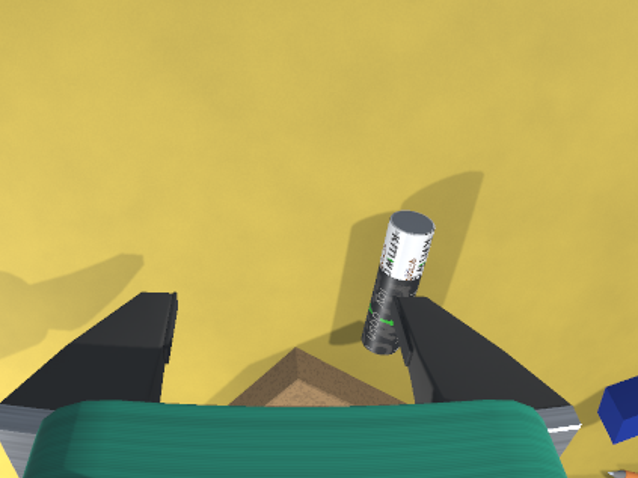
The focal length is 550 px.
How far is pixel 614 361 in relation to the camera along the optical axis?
0.974 ft

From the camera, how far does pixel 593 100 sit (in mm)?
199

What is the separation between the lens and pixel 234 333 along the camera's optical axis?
0.248m

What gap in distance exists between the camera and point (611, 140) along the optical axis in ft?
0.689

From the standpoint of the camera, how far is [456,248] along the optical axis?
0.233m

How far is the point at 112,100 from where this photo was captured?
0.179 m

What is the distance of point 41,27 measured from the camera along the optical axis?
0.160 metres

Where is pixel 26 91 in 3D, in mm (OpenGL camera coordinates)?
(-105, 54, -172)

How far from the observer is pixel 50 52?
0.166 meters

